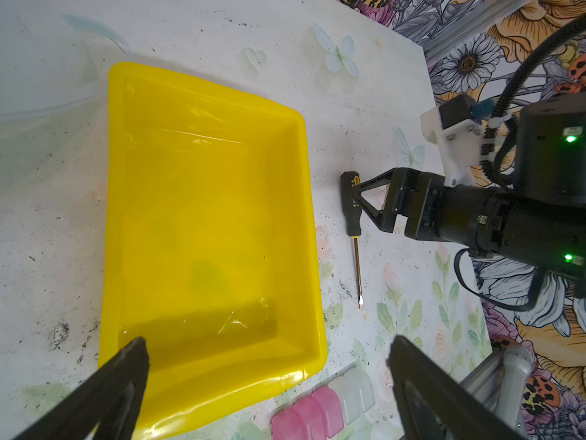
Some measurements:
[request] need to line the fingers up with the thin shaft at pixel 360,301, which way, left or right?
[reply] right
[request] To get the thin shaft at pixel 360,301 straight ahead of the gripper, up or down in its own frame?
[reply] down
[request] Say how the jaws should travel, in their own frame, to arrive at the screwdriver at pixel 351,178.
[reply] 11.7 centimeters to the right, then 3.3 centimeters down, then 29.1 centimeters forward
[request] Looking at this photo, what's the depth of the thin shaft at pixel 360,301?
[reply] approx. 36.1 centimeters
